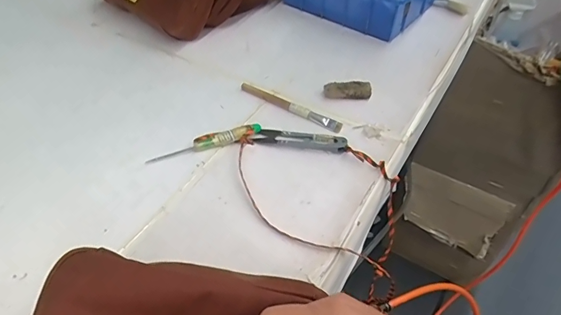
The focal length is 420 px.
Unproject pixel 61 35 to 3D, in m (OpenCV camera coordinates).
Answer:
(-0.312, -0.173, 0.591)

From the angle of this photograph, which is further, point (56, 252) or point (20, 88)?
point (20, 88)

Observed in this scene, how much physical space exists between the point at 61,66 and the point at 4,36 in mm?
120

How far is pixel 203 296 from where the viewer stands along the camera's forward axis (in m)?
0.25

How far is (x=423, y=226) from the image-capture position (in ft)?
3.08

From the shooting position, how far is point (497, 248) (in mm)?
933

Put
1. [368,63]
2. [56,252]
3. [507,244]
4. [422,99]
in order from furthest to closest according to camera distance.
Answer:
[507,244]
[368,63]
[422,99]
[56,252]

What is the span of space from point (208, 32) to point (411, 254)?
83.6 cm

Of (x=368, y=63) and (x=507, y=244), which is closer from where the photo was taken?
(x=368, y=63)

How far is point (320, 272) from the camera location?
0.33 m

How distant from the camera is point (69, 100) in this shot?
1.643 ft

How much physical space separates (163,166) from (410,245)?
0.85 meters

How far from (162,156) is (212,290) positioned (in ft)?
0.66

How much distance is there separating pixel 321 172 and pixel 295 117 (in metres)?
0.08

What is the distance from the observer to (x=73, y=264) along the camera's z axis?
0.26 m

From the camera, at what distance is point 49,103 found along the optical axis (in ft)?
1.62

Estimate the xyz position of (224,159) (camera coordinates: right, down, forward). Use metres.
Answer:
(-0.056, 0.002, 0.413)

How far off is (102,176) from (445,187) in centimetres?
71.6

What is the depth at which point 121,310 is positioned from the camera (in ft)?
0.78

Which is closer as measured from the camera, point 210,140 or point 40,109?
point 210,140

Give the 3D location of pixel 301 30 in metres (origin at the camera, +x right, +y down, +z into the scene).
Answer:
(0.029, -0.179, 0.586)

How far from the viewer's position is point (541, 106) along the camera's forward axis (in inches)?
25.62

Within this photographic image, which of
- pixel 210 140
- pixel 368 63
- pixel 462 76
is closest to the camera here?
pixel 210 140
